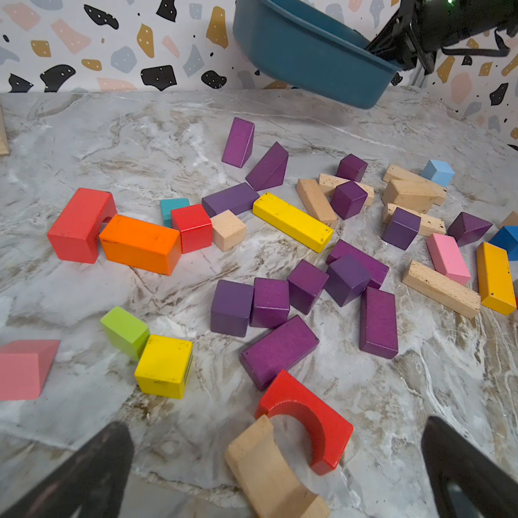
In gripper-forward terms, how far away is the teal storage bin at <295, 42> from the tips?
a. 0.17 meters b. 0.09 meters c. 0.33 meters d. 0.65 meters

c

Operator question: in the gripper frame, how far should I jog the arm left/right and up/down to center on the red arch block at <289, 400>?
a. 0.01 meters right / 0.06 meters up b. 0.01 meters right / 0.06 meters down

b

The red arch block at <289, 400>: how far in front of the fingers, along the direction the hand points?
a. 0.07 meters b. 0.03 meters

a

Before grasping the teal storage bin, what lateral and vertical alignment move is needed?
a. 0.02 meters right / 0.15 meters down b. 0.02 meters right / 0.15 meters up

b

